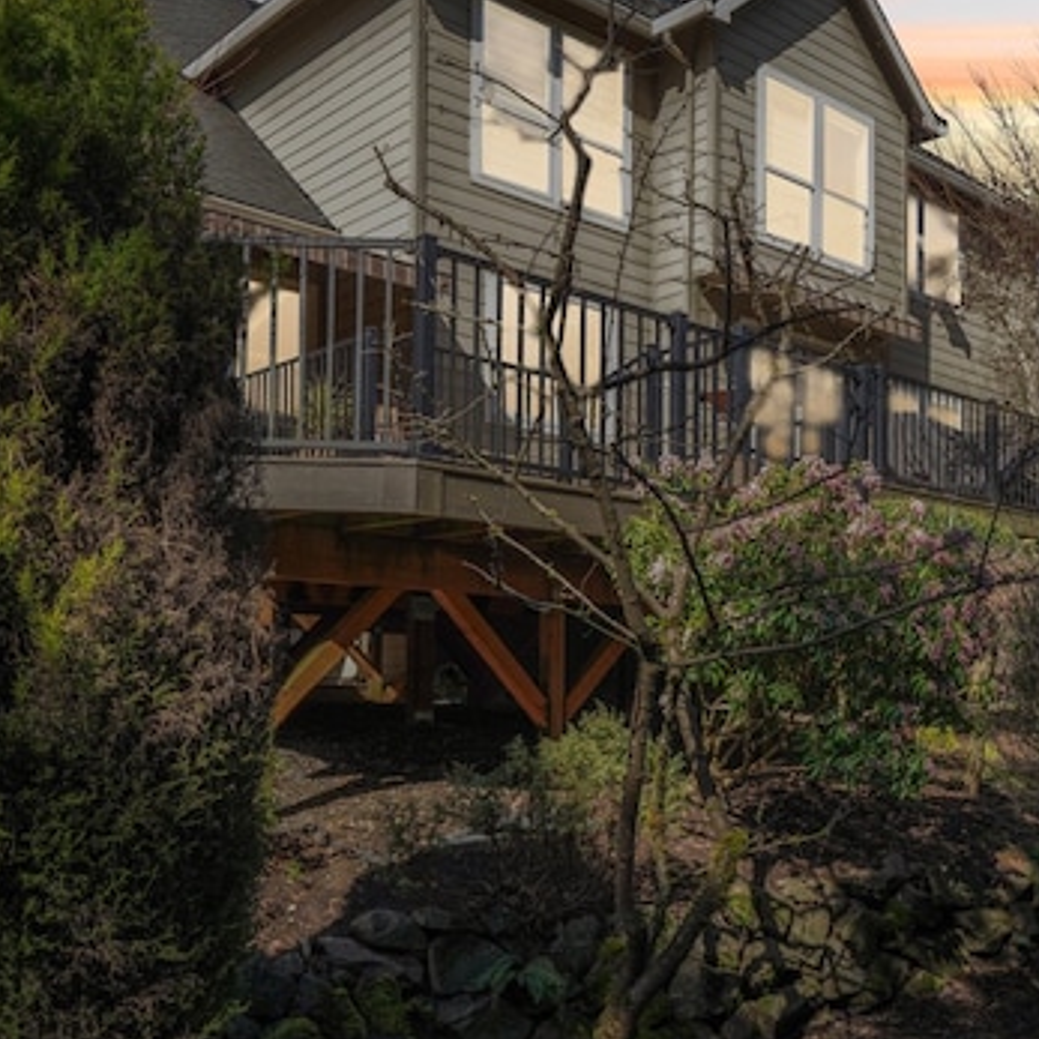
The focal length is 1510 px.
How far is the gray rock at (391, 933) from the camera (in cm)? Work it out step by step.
Endpoints: (347, 926), (424, 934)
Physical size ~ 36.0 cm
Apparent size = sqrt((424 - 347)**2 + (934 - 926)**2) = 77 px
Distance = focal length * physical size / apparent size = 1510 * 36.0 / 77 = 706.0 cm
